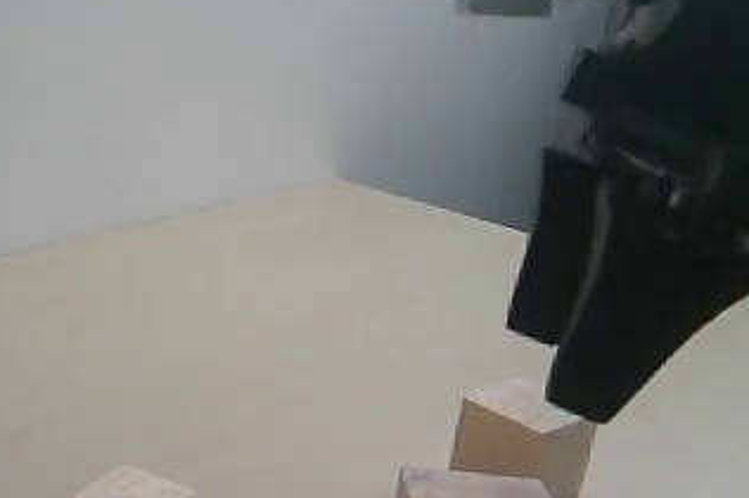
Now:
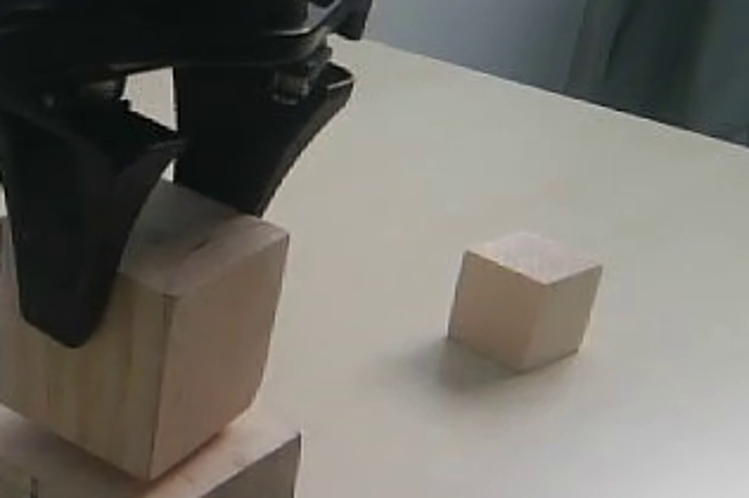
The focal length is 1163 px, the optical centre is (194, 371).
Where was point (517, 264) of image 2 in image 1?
[513, 412]
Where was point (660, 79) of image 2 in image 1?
hidden
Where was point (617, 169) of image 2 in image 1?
hidden
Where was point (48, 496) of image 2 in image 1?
out of view
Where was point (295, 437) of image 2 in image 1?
out of view
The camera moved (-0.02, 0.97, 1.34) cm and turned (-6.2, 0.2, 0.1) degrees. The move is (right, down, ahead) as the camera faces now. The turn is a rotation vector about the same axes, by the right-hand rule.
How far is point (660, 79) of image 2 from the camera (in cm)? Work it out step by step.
Match in image 1: hidden, so can't triangulate
Depth ≈ 178.3 cm
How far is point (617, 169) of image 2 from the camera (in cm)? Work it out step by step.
Match in image 1: hidden, so can't triangulate
Depth ≈ 83.6 cm
